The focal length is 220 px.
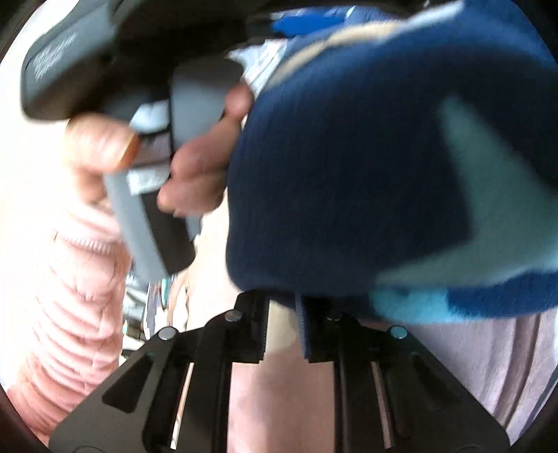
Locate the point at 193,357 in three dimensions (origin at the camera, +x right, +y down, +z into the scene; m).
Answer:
(-0.031, 0.050, 0.062)

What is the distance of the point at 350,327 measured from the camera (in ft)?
0.229

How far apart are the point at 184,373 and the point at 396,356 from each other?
2.93 inches

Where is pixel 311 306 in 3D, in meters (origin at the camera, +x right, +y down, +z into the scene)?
(0.014, 0.037, 0.086)

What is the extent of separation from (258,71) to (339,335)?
3.627 feet

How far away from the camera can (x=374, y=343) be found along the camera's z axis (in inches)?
2.46

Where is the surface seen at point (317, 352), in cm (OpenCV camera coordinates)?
(1.3, 4.5, 6.3)

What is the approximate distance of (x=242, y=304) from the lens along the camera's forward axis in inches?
3.49

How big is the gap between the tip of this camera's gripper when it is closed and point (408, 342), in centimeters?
8.5

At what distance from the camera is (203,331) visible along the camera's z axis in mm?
67

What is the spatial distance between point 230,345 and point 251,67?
1145 millimetres

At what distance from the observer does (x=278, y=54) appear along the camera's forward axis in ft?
2.414

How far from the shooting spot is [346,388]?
0.043 meters

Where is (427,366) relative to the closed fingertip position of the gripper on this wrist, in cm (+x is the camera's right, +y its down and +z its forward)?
(4.7, 1.1, -8.4)

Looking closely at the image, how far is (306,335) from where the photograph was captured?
0.231ft

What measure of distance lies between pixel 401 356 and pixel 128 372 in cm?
8.8

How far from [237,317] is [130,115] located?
8.2 cm

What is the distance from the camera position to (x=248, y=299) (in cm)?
9.2

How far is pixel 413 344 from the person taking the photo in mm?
55

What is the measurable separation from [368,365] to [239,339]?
0.152 feet
